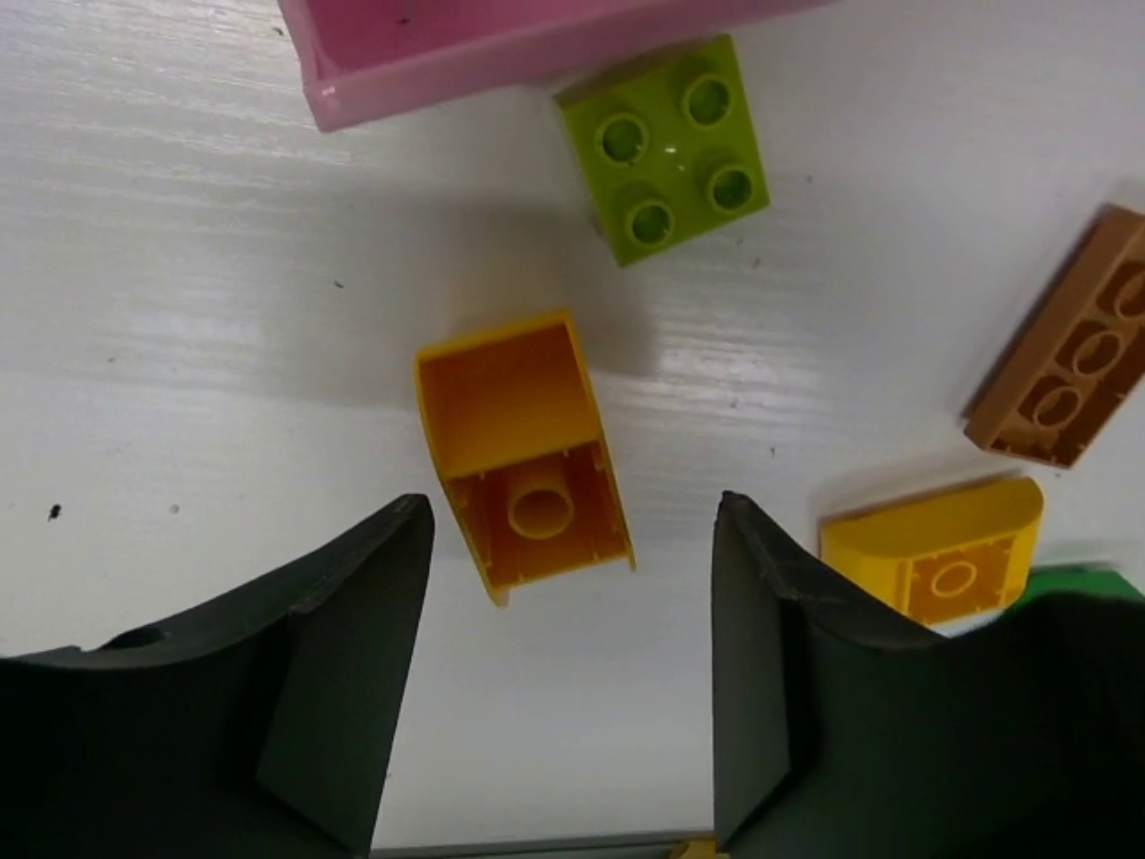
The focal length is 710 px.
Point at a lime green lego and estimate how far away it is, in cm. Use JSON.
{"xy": [666, 147], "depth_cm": 12.6}
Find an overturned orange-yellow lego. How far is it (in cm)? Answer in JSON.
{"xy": [523, 459], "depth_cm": 12.9}
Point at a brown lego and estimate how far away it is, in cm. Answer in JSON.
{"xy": [1065, 342], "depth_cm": 17.5}
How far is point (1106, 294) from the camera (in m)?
0.168
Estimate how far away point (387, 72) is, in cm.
6.4
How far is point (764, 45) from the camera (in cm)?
13.5
